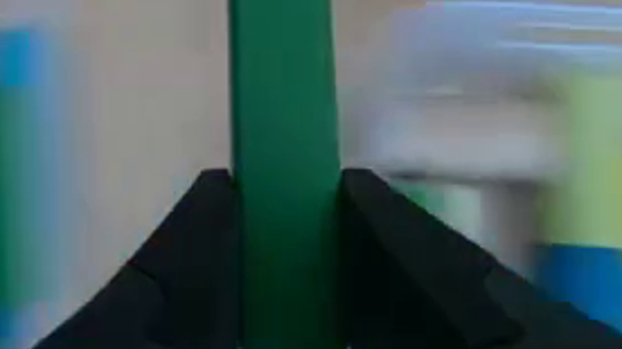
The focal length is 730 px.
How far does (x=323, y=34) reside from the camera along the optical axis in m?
0.105

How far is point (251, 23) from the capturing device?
10.4 centimetres

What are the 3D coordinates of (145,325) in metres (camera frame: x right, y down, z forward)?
(-0.014, 0.013, 0.063)

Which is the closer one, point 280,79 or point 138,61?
point 280,79

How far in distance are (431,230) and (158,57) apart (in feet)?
0.708

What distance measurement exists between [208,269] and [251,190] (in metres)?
0.026

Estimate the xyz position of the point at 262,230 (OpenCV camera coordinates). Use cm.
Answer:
(-0.7, 0.7, 9.9)

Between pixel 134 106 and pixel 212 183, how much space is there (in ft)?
0.627

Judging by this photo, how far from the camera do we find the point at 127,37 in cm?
28.4

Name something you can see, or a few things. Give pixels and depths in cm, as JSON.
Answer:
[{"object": "green bar", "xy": [276, 75], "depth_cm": 10.3}]

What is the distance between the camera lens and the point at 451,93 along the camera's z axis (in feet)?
0.877

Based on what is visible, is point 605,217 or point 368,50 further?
point 368,50

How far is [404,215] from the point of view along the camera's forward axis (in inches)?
3.67

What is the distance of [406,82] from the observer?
0.881 feet

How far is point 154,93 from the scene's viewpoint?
0.929 ft

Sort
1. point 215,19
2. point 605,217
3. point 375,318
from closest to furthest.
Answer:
1. point 375,318
2. point 605,217
3. point 215,19

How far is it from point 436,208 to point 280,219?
172 mm

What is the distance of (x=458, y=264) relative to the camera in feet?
0.262
